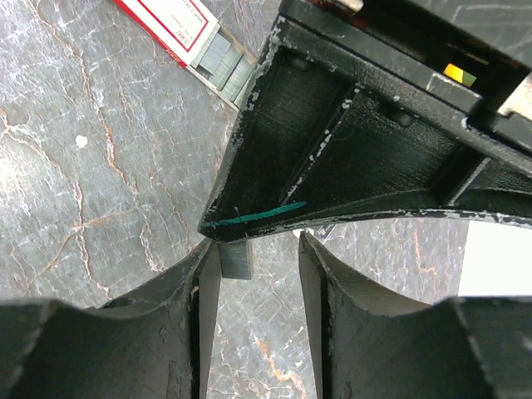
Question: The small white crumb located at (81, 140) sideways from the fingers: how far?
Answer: Left: 4.4 in

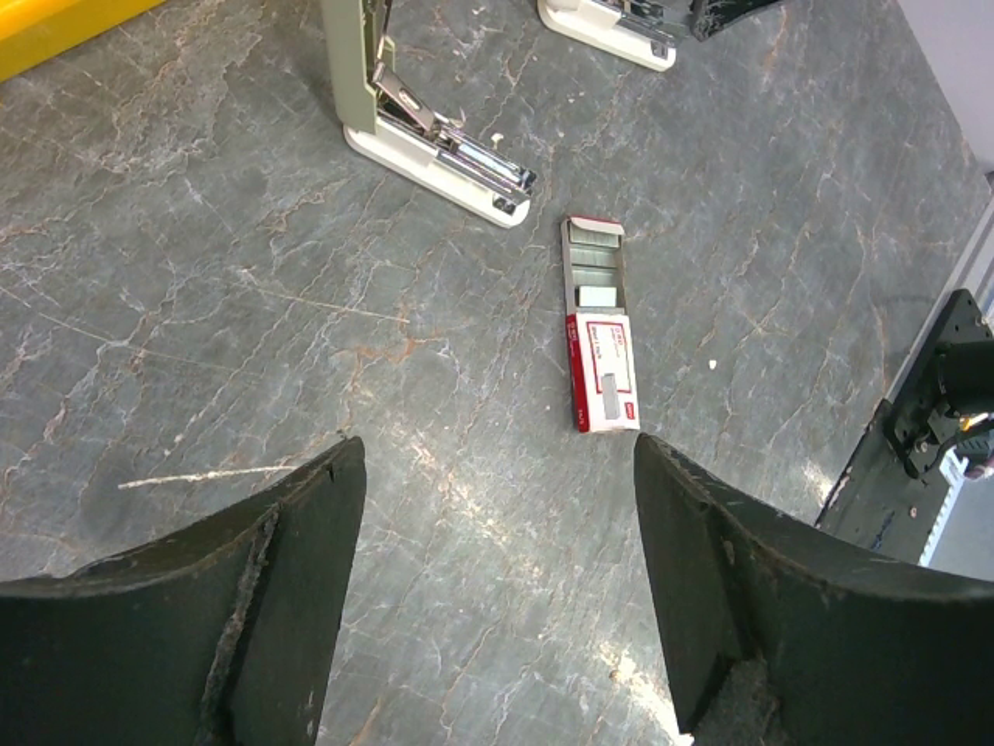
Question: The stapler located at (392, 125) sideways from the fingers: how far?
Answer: Left: 2.0 in

